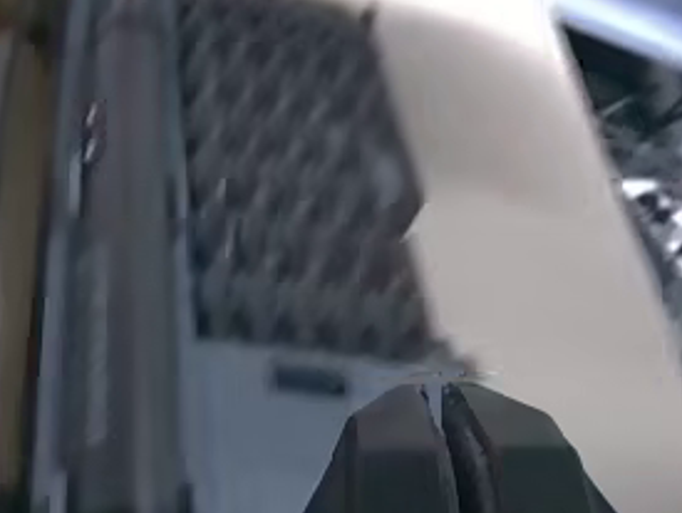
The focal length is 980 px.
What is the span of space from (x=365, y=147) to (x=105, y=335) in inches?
3.76

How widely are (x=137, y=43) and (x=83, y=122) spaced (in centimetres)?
3.5

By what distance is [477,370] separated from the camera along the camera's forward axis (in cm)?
22.0

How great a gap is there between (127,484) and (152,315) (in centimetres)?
3.9

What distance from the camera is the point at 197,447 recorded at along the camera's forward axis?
0.564 feet

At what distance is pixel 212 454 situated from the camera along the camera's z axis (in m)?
0.172

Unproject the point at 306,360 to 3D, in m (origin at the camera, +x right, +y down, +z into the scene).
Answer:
(-0.007, 0.021, 0.195)

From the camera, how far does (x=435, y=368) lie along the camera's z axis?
20.9 cm

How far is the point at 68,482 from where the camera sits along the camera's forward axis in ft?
0.527

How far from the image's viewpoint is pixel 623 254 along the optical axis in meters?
0.279

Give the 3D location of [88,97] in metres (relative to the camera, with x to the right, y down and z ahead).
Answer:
(-0.058, -0.036, 0.229)

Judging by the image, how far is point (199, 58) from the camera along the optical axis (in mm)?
254

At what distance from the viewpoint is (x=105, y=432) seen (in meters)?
0.169

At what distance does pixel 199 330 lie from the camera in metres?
0.191

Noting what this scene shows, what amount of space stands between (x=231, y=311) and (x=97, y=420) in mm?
39

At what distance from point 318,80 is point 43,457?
13.8cm

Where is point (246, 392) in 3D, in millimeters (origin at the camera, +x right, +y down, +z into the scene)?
(-18, 26, 185)
